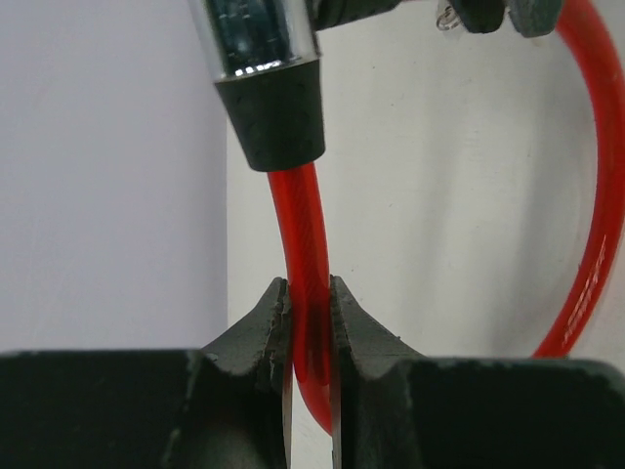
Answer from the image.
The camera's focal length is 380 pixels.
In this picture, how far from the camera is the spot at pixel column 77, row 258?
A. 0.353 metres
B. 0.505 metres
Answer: B. 0.505 metres
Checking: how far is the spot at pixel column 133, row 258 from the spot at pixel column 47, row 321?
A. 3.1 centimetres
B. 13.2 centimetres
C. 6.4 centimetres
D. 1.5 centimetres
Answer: B. 13.2 centimetres
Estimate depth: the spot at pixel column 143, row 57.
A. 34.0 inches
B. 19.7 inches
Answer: B. 19.7 inches
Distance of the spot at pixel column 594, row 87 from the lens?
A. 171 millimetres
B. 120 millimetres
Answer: A. 171 millimetres
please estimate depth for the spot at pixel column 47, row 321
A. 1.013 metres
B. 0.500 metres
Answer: B. 0.500 metres
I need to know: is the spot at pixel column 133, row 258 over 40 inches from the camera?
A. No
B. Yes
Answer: A. No
